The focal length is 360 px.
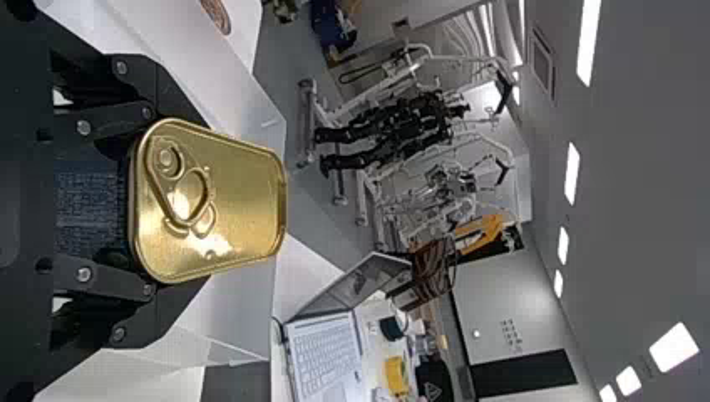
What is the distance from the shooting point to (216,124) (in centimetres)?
50.5
